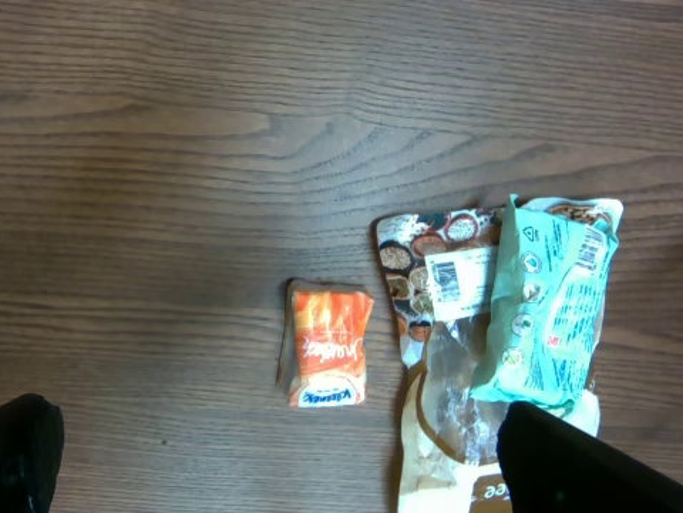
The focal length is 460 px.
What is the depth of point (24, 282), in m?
0.29
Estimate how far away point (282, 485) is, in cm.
32.0
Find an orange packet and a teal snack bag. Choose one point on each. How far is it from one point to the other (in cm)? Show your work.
Orange packet: pixel (329, 307), depth: about 27.4 cm
Teal snack bag: pixel (557, 242), depth: about 26.2 cm
Difference in the image plane: about 13.5 cm
Depth difference = 27.4 - 26.2 = 1.2 cm
Total distance = sqrt(difference in the image plane^2 + depth difference^2) = sqrt(13.5^2 + 1.2^2) = 13.6 cm
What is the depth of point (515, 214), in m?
0.26
